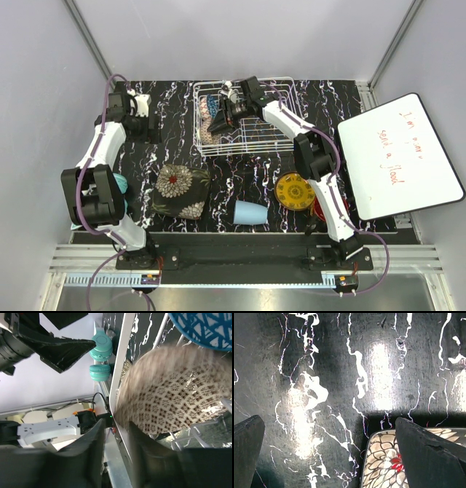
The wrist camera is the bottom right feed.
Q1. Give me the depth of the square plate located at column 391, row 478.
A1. Approximately 28 centimetres.

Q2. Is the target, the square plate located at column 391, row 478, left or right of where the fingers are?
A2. Right, I think.

